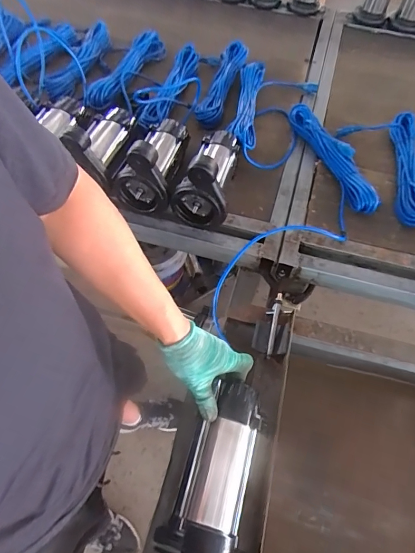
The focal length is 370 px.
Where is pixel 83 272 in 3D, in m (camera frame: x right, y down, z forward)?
(-0.153, -0.005, 0.461)

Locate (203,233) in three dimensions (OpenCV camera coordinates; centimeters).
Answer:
(-0.8, -9.6, 83.9)

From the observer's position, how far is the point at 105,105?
1031 millimetres

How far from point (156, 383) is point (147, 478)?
32.3cm

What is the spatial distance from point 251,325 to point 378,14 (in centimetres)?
131.8

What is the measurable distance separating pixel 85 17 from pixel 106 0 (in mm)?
108

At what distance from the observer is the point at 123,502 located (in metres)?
1.246

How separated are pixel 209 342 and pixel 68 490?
0.240 metres

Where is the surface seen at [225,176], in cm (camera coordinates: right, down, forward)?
(4.4, -24.0, 89.3)

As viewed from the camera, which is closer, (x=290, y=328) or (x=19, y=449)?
(x=19, y=449)

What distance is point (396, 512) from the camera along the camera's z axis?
68.3 cm

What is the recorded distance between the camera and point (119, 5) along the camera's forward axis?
1.455 meters

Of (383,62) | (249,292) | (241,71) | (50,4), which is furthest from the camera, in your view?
(50,4)

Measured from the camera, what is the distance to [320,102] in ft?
4.555

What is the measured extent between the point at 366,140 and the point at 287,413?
2.451 feet

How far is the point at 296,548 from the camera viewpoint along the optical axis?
0.706m

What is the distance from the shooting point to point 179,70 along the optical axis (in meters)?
1.142

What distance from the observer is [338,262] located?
2.699 feet

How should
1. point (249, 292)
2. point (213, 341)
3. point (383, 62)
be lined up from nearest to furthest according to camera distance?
point (213, 341)
point (249, 292)
point (383, 62)

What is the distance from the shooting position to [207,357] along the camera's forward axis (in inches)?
20.20

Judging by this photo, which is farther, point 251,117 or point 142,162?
point 251,117

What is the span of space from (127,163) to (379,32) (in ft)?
4.048

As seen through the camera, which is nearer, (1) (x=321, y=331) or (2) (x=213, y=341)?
(2) (x=213, y=341)
